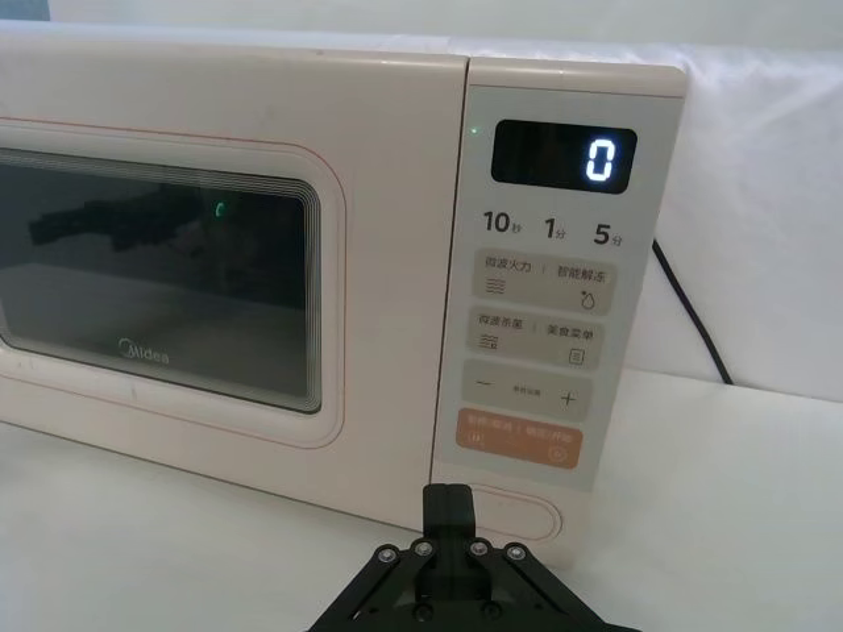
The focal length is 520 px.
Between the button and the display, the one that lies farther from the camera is the button.
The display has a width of 2.4 centimetres.
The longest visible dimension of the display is 5.3 centimetres.
